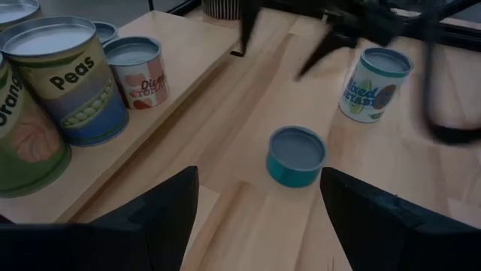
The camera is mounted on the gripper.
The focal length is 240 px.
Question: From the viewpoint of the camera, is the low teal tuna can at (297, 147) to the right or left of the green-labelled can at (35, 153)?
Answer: Right.

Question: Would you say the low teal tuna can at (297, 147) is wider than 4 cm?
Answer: Yep.

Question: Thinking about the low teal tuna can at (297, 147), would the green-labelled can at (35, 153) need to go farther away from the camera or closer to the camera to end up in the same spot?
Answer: Farther.

